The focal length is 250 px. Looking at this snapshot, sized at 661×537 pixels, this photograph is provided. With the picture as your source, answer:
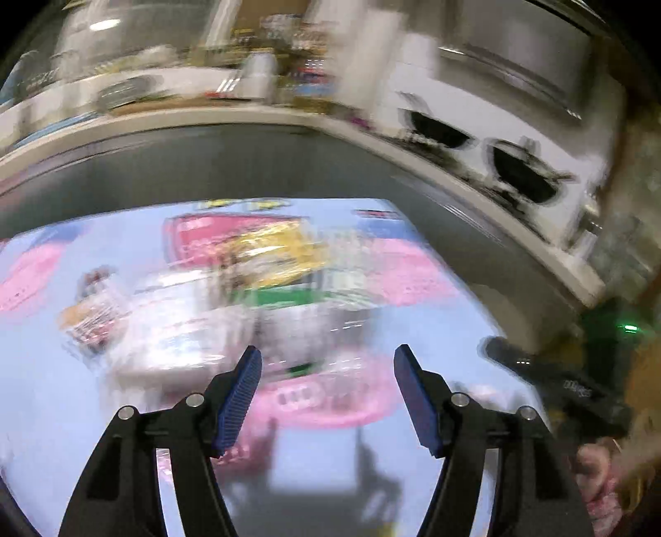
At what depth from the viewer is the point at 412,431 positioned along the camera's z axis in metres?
0.21

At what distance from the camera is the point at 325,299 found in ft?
0.72

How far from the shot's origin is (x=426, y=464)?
19.1 cm

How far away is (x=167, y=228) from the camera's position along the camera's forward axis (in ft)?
1.01

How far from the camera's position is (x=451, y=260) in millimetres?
716

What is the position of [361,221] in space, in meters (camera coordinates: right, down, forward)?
(0.066, -0.118, 0.469)

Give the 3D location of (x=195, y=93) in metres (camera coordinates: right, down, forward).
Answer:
(-0.540, -0.784, 0.715)

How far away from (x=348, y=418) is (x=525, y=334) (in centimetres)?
50.6

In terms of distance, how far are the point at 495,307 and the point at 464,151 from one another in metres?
0.84

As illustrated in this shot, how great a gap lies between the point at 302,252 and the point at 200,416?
0.21 meters

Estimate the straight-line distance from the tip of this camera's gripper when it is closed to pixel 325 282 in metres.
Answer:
0.11

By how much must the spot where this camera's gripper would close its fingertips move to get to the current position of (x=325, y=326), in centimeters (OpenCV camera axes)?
(-0.1, 0.1, 8.4)

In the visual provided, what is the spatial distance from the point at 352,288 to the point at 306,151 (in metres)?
0.85

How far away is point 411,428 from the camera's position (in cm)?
21.6

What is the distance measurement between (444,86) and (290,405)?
1.39 meters

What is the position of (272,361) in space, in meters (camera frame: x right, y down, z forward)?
(-0.047, 0.066, 0.207)

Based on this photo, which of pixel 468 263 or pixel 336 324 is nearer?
pixel 336 324

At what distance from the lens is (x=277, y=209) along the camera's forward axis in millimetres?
420

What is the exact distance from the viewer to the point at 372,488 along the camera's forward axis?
16.5 cm

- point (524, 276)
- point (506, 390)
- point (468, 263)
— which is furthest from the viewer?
point (468, 263)

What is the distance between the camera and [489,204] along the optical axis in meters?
0.57

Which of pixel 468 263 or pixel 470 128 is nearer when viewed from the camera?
pixel 468 263

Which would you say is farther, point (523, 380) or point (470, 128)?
point (470, 128)

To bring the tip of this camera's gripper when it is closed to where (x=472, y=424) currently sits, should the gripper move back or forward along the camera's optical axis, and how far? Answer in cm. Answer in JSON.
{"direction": "back", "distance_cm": 7.2}

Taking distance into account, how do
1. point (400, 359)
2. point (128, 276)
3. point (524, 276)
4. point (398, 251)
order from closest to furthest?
point (400, 359), point (128, 276), point (398, 251), point (524, 276)

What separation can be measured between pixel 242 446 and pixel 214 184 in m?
0.75

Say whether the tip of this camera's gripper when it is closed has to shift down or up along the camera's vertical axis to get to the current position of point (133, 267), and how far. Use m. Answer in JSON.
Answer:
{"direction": "up", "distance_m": 0.055}
